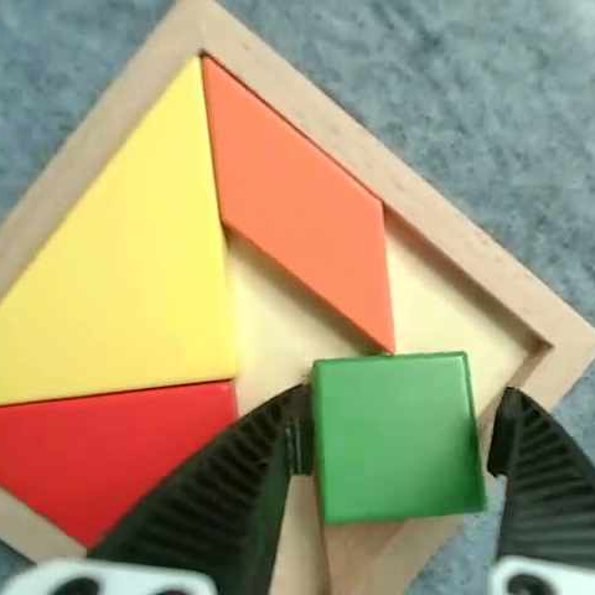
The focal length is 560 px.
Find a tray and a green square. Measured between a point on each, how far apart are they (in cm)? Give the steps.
Tray: pixel (493, 279), depth ≈ 12.8 cm
Green square: pixel (394, 434), depth ≈ 11.9 cm
Offset in the image plane ≈ 4.1 cm
Depth offset = 12.8 - 11.9 = 0.9 cm
Straight-line distance = √(offset in the image plane² + depth offset²) = √(4.1² + 0.9²) = 4.2 cm
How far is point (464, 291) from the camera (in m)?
0.13
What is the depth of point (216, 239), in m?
0.12
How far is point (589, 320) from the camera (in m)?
0.14
